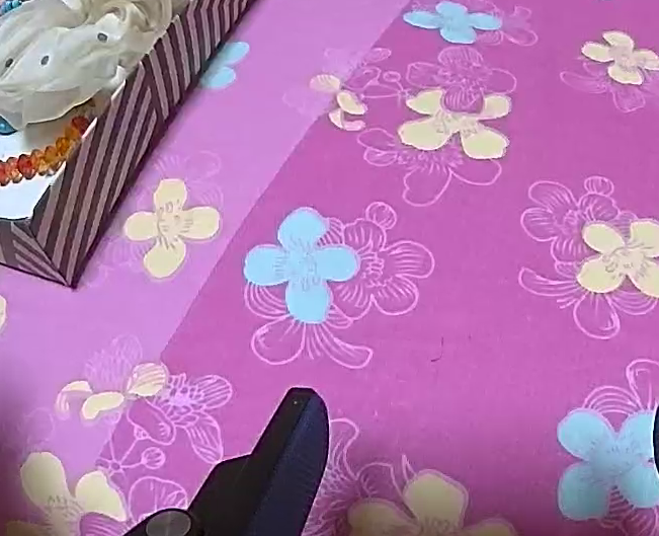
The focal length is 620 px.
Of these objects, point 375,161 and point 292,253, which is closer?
point 292,253

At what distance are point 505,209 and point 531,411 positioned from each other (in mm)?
78

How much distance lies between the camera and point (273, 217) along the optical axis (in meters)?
0.223

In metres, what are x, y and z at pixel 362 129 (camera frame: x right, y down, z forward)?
(0.012, -0.055, 0.245)

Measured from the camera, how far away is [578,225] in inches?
8.35

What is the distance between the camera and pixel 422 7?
0.956 ft

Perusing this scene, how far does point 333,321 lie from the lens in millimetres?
199

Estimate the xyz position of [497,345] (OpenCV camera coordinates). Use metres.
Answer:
(0.052, 0.024, 0.189)

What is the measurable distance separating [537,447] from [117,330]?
139 millimetres

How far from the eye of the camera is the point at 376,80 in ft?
0.857

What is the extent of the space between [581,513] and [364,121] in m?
0.168

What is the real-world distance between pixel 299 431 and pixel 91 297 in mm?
131

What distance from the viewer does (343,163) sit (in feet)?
0.770

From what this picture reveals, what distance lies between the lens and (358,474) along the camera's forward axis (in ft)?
0.560

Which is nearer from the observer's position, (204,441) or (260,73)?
(204,441)

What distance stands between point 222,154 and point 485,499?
0.159 meters

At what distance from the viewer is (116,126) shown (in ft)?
0.700

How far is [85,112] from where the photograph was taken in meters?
0.242

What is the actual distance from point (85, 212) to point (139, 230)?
2.3 centimetres

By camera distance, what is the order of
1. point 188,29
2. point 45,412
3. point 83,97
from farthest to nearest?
point 188,29 > point 83,97 > point 45,412

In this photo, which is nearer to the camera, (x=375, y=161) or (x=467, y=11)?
(x=375, y=161)

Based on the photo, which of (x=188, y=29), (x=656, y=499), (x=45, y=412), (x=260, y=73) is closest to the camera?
(x=656, y=499)

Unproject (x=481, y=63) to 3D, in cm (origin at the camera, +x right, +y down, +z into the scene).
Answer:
(6.6, -9.2, 26.4)
